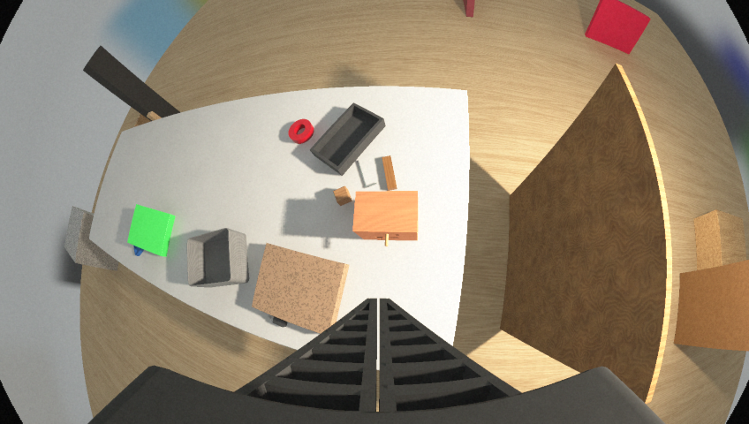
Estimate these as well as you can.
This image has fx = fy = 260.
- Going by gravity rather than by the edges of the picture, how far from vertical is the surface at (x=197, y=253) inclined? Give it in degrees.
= 0
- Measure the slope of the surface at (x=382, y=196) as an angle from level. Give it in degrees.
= 0
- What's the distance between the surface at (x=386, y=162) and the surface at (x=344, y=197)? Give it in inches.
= 4.8
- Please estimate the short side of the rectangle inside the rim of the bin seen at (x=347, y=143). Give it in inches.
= 3.2
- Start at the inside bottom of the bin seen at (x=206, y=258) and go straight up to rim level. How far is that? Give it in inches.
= 2.6
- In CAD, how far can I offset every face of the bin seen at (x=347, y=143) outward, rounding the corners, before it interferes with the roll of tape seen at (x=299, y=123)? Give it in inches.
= 1.8
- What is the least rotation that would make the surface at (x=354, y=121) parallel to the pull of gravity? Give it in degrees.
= 89
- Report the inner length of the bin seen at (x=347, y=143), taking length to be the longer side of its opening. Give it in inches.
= 5.7
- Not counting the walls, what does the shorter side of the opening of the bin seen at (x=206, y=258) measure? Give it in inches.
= 4.7
